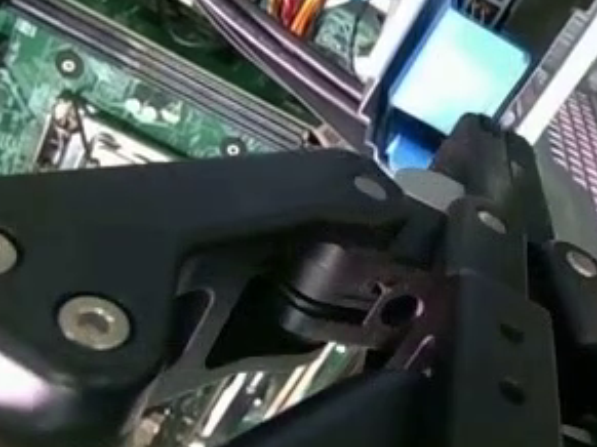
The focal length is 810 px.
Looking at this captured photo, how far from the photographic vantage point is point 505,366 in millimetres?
84

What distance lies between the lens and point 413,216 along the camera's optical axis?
118 millimetres

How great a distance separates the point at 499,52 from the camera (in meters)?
0.173

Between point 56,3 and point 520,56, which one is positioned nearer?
point 520,56

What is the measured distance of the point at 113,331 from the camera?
0.247ft

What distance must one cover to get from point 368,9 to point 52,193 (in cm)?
24.3

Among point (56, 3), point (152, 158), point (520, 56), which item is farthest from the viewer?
point (152, 158)

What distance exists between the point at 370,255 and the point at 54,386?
2.03 inches

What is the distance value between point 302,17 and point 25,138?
0.555 feet

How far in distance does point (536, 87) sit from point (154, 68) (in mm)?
196

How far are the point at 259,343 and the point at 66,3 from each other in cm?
23.6

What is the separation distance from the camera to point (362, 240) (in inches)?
4.36

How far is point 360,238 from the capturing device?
0.110 metres

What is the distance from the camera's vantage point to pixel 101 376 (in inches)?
2.79

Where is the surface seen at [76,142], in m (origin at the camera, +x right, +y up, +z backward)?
(-0.093, 0.035, -0.366)

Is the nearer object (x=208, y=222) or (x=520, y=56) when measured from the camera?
(x=208, y=222)

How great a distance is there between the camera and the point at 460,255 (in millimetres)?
107

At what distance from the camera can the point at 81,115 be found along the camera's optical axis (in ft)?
1.182

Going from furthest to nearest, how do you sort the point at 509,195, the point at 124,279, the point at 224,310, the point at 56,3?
the point at 56,3 > the point at 509,195 > the point at 224,310 > the point at 124,279

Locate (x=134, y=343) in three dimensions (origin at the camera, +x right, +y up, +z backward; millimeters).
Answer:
(-14, -11, -75)

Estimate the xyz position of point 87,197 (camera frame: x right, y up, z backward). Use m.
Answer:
(-0.022, 0.003, -0.090)
